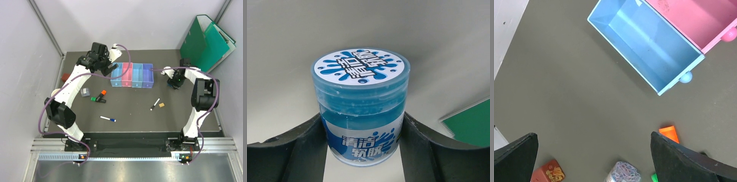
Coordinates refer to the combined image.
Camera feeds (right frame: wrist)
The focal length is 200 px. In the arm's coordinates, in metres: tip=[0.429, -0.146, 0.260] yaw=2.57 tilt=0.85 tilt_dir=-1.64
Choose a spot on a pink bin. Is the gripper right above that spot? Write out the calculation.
Pink bin: pixel (699, 12)
Spot straight below the gripper: (658, 105)
Error right in the image: about 0.057 m
Error up in the image: about 0.146 m
Image right, in the arm's axes = (cos(yaw), sin(yaw)) = (cos(2.57), sin(2.57)) = (-0.841, 0.541)
Image up, in the arm's axes = (-sin(yaw), cos(yaw)) = (-0.541, -0.841)
Move = error right * image right + error up * image up = 0.057 * (-0.841, 0.541) + 0.146 * (-0.541, -0.841) = (-0.127, -0.092) m
Target = tip + move = (0.429, -0.146) + (-0.127, -0.092) = (0.302, -0.238) m
Distance to move = sqrt((-0.127)^2 + (-0.092)^2) = 0.157 m
Lined up (within 0.02 m)? 0.157 >= 0.02, so no
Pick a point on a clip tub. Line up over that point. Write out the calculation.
Clip tub: pixel (622, 180)
Spot straight below the gripper: (658, 105)
Error right in the image: about -0.052 m
Error up in the image: about -0.141 m
Image right, in the arm's axes = (cos(yaw), sin(yaw)) = (cos(2.57), sin(2.57)) = (-0.841, 0.541)
Image up, in the arm's axes = (-sin(yaw), cos(yaw)) = (-0.541, -0.841)
Move = error right * image right + error up * image up = -0.052 * (-0.841, 0.541) + (-0.141) * (-0.541, -0.841) = (0.120, 0.090) m
Target = tip + move = (0.429, -0.146) + (0.120, 0.090) = (0.549, -0.056) m
Distance to move = sqrt(0.120^2 + 0.090^2) = 0.150 m
Lined up before moving (within 0.02 m)? 0.150 >= 0.02, so no
